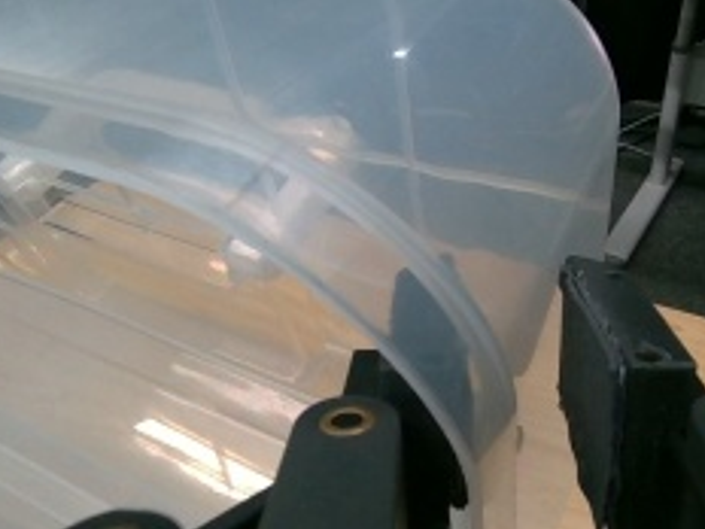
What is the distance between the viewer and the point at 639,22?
1778 millimetres

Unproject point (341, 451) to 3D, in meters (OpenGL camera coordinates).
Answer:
(-0.001, -0.018, -0.066)

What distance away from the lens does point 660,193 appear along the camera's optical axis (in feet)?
5.155

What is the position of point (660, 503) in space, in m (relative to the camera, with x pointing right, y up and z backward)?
(0.035, -0.028, -0.071)

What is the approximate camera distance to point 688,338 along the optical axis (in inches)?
16.32

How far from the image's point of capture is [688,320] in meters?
0.428

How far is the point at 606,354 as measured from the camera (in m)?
0.074

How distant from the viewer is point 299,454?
66mm

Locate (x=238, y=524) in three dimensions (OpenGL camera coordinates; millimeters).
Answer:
(-11, -25, -67)

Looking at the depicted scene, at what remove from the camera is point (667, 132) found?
1533mm

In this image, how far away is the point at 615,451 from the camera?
0.232 feet

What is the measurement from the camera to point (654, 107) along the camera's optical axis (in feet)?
6.309
